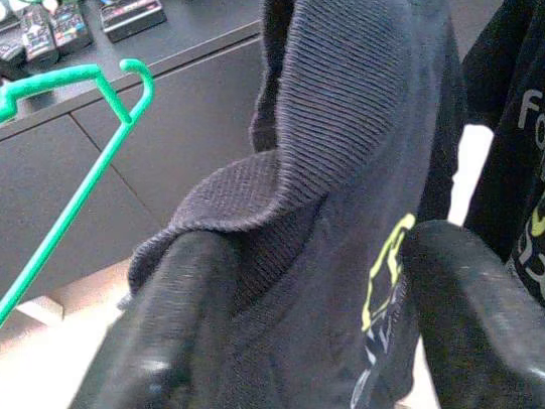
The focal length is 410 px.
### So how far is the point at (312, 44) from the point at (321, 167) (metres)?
0.025 m.

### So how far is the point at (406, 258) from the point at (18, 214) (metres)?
0.734 m.

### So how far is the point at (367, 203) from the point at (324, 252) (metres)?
0.021 m.

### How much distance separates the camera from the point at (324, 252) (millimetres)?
104 mm.

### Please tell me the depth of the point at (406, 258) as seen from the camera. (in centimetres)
9.2 cm.

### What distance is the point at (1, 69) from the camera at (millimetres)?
561 mm.

